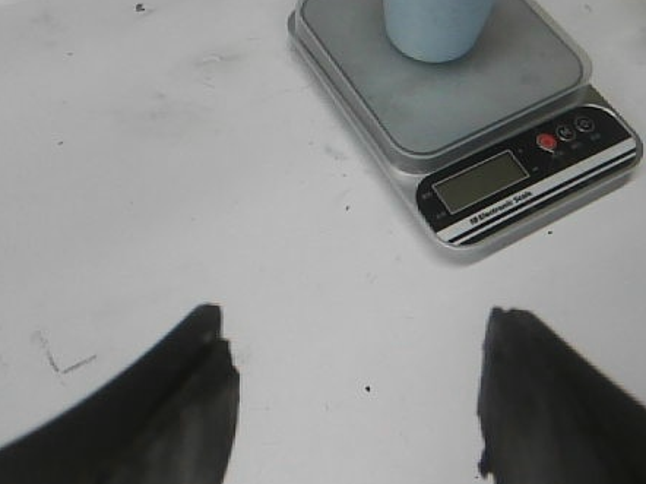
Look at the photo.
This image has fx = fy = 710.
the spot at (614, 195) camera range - 41.8 cm
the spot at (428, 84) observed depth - 41.2 cm
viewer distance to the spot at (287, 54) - 47.0 cm
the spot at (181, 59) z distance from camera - 46.7 cm
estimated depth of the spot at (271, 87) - 45.6 cm
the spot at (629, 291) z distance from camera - 38.8 cm
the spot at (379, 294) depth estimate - 38.8 cm
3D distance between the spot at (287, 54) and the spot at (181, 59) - 6.8 cm
